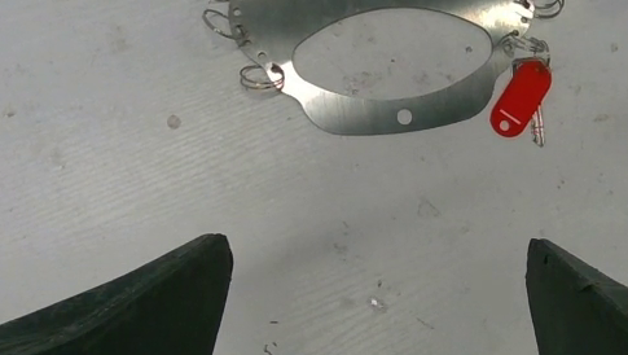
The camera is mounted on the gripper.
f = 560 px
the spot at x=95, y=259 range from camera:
11.7 in
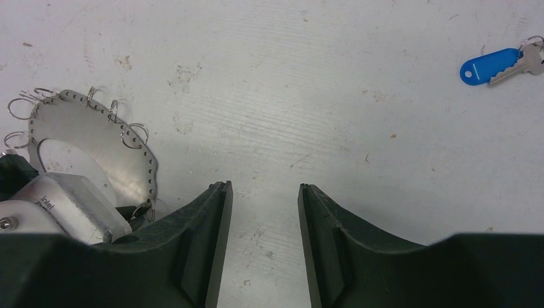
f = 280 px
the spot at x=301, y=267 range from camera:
9.7 in
